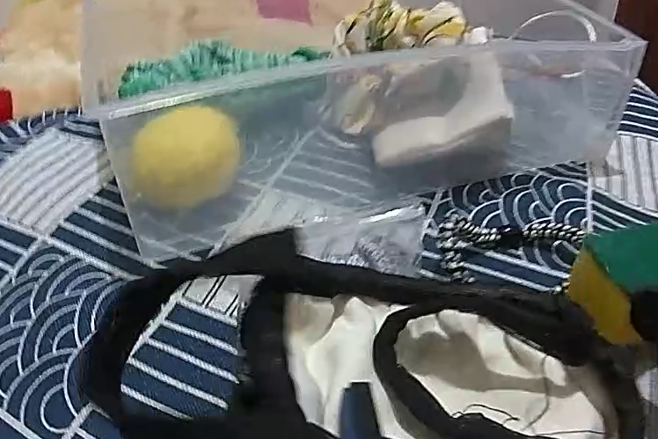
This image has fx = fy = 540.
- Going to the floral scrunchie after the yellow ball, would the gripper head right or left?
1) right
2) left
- 1
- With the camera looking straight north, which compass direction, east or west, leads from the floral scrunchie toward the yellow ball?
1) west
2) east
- 1
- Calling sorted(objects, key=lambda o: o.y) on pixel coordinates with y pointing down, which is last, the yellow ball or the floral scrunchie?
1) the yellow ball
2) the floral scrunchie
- 1
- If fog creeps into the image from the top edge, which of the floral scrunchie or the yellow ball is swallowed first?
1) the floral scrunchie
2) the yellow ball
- 1
